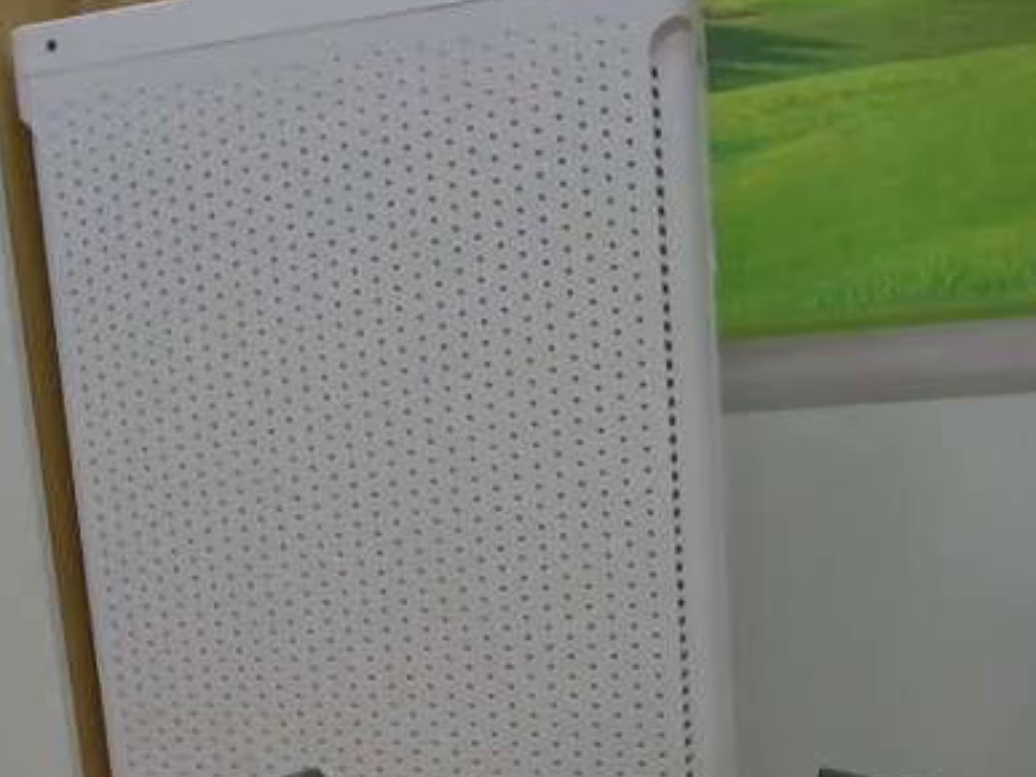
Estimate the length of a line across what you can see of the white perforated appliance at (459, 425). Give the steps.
Real size ≈ 54.5 cm
Endpoints: (75, 478), (714, 390)
Apparent size = √((714 - 75)² + (478 - 390)²) = 645 px
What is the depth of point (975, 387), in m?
1.189
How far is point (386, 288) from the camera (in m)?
0.822
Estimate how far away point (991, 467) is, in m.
1.199
